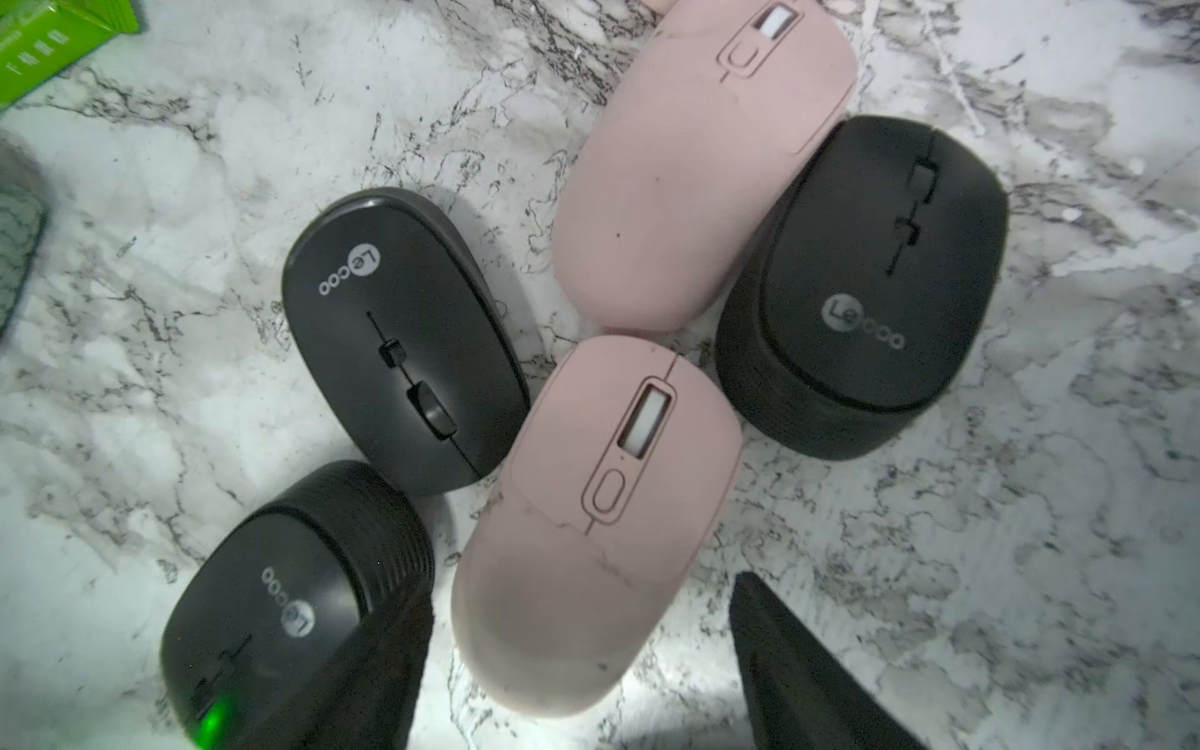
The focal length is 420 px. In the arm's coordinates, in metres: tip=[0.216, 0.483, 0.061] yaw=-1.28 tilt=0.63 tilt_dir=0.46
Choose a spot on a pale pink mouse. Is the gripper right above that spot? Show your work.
Pale pink mouse: pixel (597, 519)
Spot straight below the gripper: (591, 598)
Gap right in the picture ≈ 0.001 m
Gap up in the picture ≈ 0.016 m
Picture right, in the arm's axes = (cos(yaw), sin(yaw)) = (cos(-1.28), sin(-1.28)) = (0.287, -0.958)
Picture up, in the arm's axes = (-sin(yaw), cos(yaw)) = (0.958, 0.287)
Move = gap right × picture right + gap up × picture up = 0.001 × (0.287, -0.958) + 0.016 × (0.958, 0.287) = (0.016, 0.004) m
New position = tip + move = (0.216, 0.483) + (0.016, 0.004) = (0.232, 0.487) m
Length of the move = √(0.016² + 0.004²) = 0.016 m
Lined up (within 0.02 m)? 0.016 < 0.02, so yes
